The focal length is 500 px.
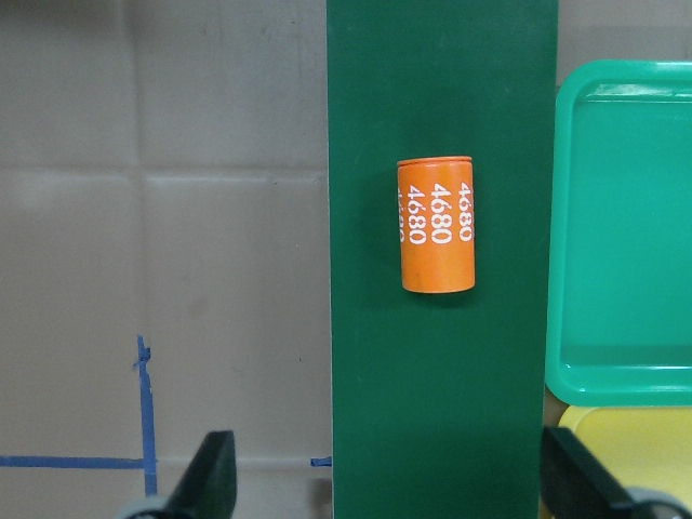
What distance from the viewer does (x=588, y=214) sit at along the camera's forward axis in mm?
405

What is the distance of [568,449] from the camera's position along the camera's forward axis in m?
0.129

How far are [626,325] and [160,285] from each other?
0.387 m

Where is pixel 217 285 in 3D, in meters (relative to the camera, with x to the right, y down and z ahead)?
(-0.107, 0.022, 0.412)

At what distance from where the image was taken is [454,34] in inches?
12.59

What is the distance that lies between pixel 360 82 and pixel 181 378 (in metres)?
0.278

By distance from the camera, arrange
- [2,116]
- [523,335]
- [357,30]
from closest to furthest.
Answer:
[357,30], [523,335], [2,116]

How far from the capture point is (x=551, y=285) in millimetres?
383

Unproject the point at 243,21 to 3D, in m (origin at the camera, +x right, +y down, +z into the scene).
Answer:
(-0.080, -0.184, 0.387)

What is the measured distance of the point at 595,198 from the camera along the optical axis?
1.325 ft

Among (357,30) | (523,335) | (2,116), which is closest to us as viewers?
(357,30)

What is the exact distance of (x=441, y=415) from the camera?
0.352 meters

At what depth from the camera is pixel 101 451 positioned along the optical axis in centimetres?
42.9

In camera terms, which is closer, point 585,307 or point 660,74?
point 660,74

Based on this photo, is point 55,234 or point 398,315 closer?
point 398,315

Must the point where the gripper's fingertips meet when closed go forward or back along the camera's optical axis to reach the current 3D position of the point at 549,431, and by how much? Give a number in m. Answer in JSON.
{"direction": "back", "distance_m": 0.020}

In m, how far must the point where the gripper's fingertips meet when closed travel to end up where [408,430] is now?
0.205

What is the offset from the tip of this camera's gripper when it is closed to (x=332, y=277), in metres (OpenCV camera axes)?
(-0.022, -0.046, 0.177)

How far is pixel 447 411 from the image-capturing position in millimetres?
352

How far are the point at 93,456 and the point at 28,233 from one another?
0.645 feet

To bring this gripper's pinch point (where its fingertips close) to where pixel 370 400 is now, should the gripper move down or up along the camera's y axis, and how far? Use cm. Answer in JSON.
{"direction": "down", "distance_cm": 4.0}

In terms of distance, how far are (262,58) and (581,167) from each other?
0.266m

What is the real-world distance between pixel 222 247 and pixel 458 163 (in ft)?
0.666

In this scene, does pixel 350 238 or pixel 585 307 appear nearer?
pixel 350 238

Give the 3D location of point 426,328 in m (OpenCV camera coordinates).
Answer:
(0.053, 0.047, 0.344)

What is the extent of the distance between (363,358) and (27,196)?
299 mm

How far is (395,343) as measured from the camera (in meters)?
0.344
